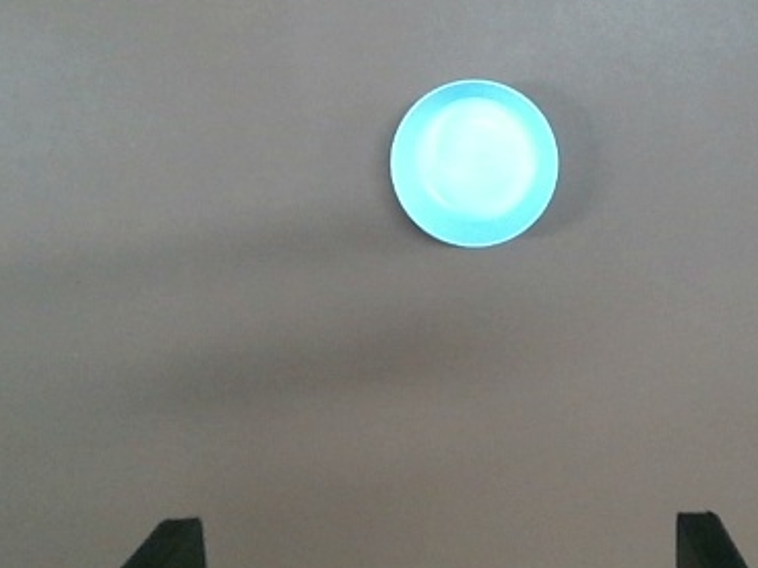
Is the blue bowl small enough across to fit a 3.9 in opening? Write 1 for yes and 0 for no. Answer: 0
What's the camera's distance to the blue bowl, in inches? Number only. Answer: 24.3
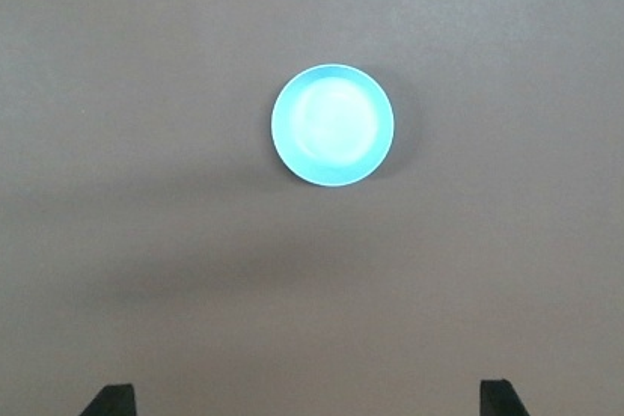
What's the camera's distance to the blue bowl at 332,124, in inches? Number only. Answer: 24.3
